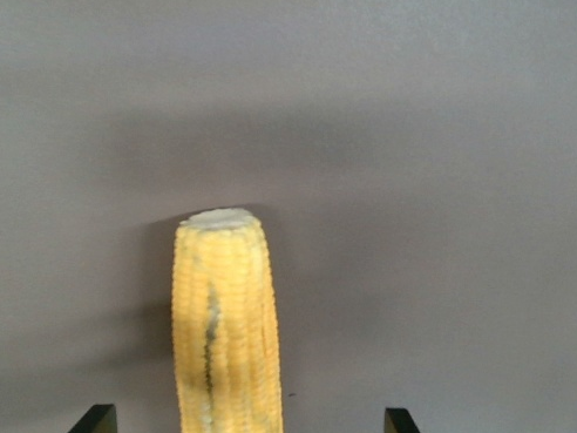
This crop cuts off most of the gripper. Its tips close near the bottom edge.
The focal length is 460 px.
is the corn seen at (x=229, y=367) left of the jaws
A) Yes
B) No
A
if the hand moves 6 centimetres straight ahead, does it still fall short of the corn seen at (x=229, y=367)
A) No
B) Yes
A
